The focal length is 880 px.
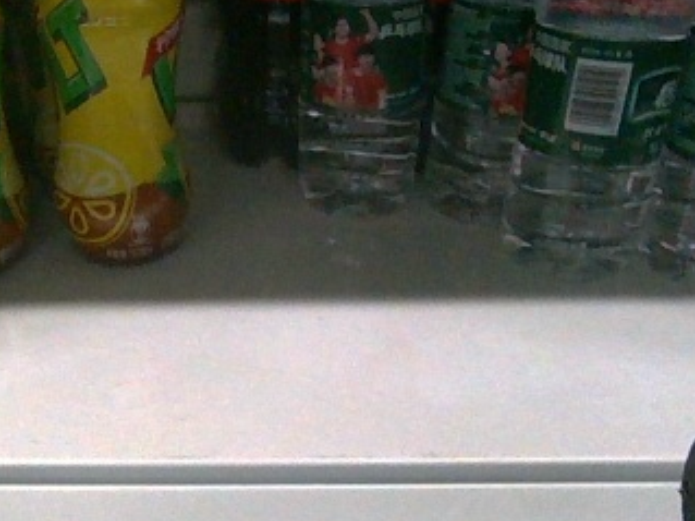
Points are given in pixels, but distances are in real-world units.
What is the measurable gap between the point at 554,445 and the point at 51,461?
182mm

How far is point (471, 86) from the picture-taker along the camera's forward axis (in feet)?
1.50

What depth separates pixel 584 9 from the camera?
1.247ft

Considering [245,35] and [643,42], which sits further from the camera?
[245,35]

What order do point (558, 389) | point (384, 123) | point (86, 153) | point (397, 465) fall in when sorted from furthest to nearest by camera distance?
point (384, 123), point (86, 153), point (558, 389), point (397, 465)

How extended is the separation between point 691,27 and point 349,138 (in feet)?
0.54

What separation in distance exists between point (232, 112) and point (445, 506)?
0.30 metres

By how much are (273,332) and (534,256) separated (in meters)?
0.14

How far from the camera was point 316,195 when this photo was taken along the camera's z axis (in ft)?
1.62

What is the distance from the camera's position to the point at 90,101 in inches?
14.83

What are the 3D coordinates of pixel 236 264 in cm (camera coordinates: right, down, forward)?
(-5.6, 0.2, 43.3)

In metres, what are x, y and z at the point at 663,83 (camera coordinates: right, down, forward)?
(0.133, -0.075, 0.392)

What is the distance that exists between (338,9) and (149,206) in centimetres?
13.3

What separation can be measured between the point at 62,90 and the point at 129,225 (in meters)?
0.07

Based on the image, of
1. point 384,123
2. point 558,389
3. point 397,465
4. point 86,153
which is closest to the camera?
point 397,465

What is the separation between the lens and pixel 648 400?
356 mm

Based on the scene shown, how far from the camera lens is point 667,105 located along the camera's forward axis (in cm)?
40.2

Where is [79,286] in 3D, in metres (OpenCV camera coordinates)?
(-0.127, 0.012, 0.403)

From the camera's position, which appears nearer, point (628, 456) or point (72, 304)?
point (628, 456)

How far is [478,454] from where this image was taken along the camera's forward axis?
12.57 inches

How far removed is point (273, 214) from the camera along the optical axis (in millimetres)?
486

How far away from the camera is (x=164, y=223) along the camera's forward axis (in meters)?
0.42

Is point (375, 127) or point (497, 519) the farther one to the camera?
point (375, 127)
